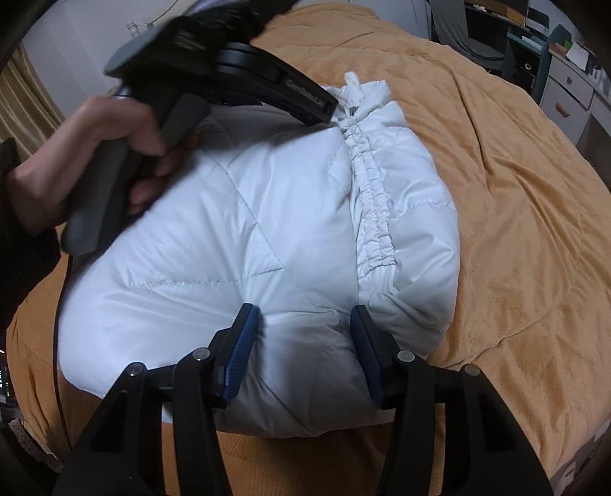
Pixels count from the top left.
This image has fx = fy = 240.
- Is pixel 479,194 more remote from the camera than pixel 202,362? (yes/no)
- Yes.
- In this picture, how far from the camera is pixel 196,372? Reply in plain English.
- I'd estimate 6.8 centimetres.
- How far away from the viewer does pixel 481,313 sit? Reply in plain English.
- Depth: 16.2 centimetres.
- camera to pixel 492,132 distance pls
Reply in plain English.
- Somewhere near 23.0 centimetres.
- Estimate the camera's range to pixel 173,195. Reply in plain English.
- That's 14.9 centimetres.
